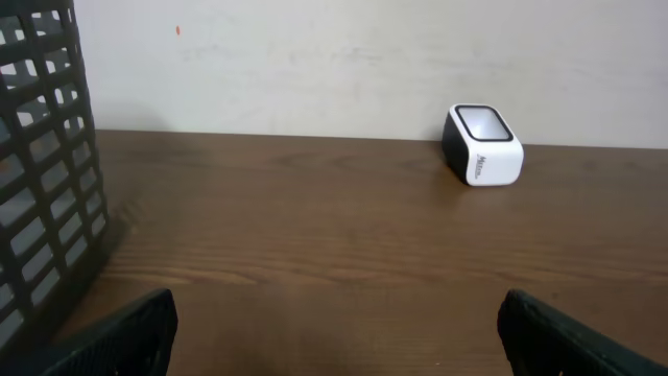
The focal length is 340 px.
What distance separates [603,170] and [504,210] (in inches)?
10.81

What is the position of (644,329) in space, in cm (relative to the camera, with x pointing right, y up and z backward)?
(27.7, -12.7, -30.2)

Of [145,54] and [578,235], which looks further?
[145,54]

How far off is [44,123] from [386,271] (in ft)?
0.969

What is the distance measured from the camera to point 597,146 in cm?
65.6

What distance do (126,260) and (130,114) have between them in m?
0.335

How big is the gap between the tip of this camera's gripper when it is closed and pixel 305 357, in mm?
189

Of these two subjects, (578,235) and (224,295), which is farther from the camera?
(578,235)

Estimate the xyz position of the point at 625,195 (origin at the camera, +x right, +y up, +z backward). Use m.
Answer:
(0.440, -0.011, -0.509)

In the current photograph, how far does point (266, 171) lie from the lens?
0.490 meters

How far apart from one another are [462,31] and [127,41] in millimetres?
512

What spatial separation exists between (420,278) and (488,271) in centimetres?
7.7

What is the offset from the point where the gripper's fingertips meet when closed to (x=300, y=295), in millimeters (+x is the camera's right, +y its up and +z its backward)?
(-32, -63, -213)

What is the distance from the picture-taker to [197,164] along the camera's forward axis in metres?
0.497

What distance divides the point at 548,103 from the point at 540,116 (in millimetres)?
24

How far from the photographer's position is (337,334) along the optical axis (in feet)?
0.906

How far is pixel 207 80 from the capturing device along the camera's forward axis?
21.25 inches

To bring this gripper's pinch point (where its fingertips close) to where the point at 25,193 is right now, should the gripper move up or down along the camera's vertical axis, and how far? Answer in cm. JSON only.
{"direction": "up", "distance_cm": 3.1}

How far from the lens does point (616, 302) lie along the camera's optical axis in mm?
326

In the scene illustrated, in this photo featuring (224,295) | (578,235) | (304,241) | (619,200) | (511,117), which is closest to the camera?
(224,295)

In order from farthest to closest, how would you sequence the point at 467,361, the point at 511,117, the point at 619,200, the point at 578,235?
1. the point at 511,117
2. the point at 619,200
3. the point at 578,235
4. the point at 467,361

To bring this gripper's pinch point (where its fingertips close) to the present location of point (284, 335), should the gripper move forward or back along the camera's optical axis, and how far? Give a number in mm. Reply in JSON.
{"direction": "forward", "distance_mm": 176}

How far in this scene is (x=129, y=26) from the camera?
1.622 ft

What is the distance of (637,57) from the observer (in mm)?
567

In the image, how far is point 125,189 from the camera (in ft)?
1.407

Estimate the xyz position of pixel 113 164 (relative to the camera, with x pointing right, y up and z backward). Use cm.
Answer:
(-31.8, 3.5, -48.0)
